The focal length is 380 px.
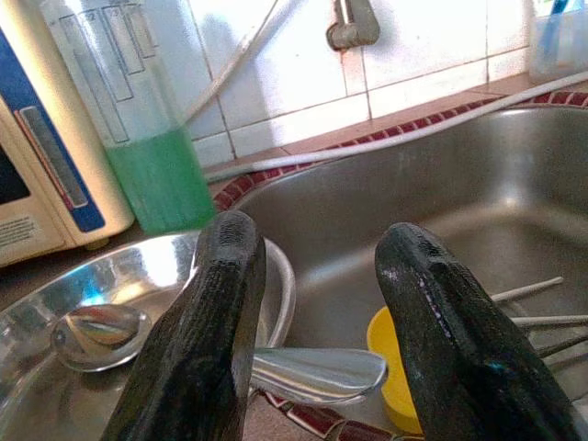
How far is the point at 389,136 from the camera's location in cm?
42.8

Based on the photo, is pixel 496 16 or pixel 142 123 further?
pixel 496 16

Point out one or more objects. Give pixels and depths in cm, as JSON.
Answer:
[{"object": "spoon", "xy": [96, 325], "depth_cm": 18.5}]

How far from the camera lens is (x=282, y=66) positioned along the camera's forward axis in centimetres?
44.3

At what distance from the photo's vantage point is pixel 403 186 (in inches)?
17.42

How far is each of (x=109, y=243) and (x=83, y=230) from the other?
0.082ft

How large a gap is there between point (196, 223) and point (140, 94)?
101mm

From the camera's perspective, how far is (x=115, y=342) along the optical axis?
18.1 centimetres

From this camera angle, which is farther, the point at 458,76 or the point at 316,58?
the point at 458,76

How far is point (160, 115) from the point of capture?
0.253 meters

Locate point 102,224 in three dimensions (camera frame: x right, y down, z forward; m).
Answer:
(-0.143, 0.003, 0.270)

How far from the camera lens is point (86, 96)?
23.8cm

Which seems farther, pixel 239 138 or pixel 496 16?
pixel 496 16

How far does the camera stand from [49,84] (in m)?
0.231

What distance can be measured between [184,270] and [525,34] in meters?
0.589

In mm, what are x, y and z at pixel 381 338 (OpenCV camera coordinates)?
(68, 95, 297)

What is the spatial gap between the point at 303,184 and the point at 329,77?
15.8 cm

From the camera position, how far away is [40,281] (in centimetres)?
27.0
